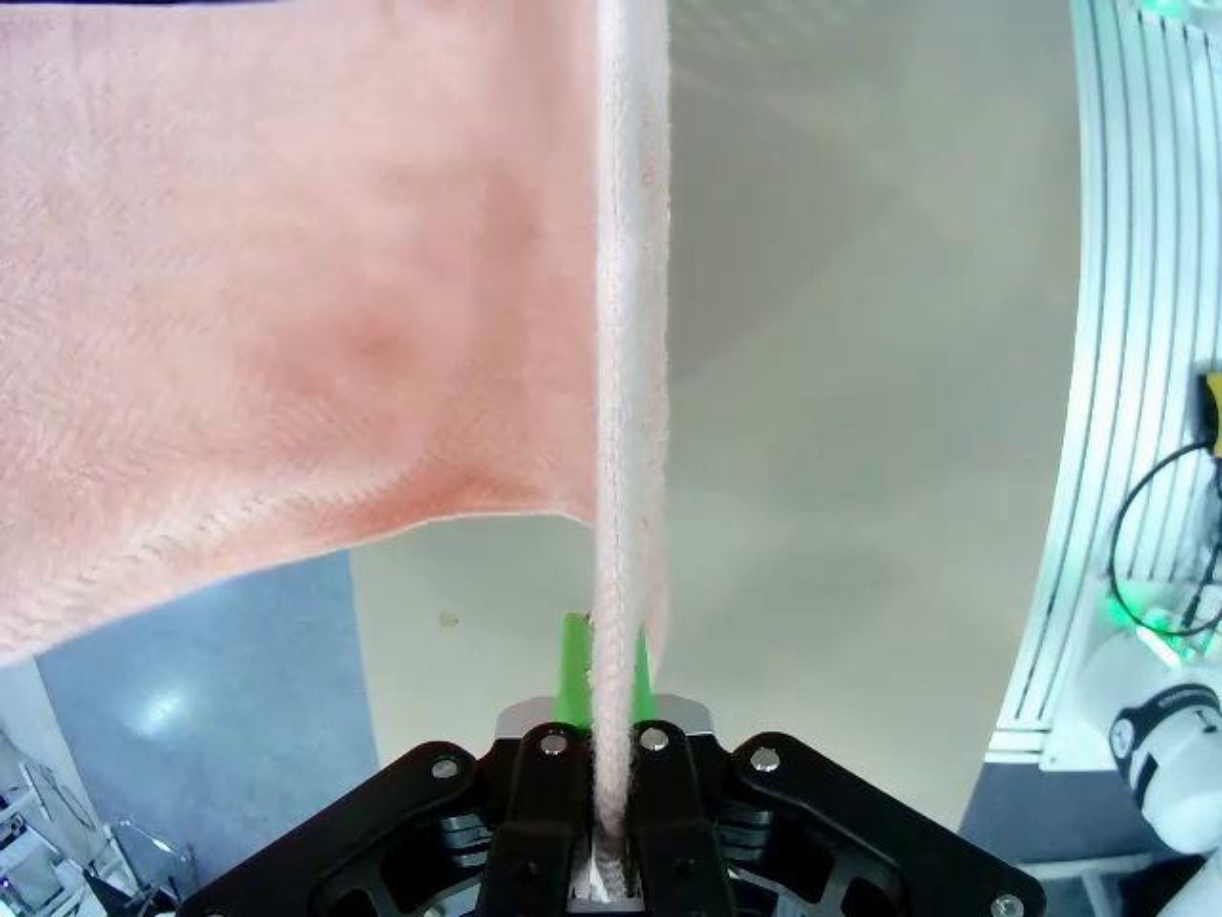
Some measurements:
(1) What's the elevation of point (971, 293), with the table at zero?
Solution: Its height is 0 inches.
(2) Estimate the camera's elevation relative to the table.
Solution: The camera is at 20 inches.
